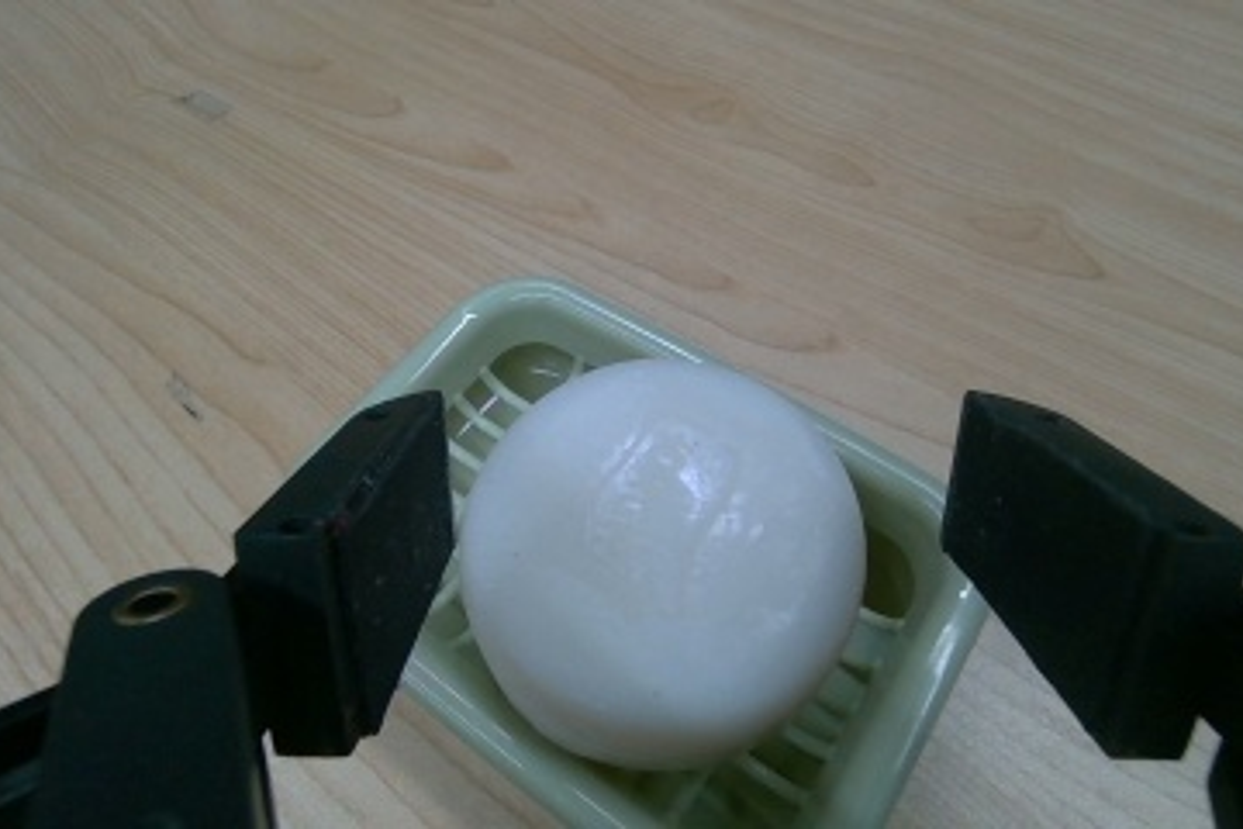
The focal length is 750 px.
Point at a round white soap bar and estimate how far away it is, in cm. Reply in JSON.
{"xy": [661, 526], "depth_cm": 11.6}
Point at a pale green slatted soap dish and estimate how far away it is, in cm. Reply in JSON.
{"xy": [533, 333], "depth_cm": 16.9}
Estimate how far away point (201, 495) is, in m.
0.181
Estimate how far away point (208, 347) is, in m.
0.205
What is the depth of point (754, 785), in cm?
12.3
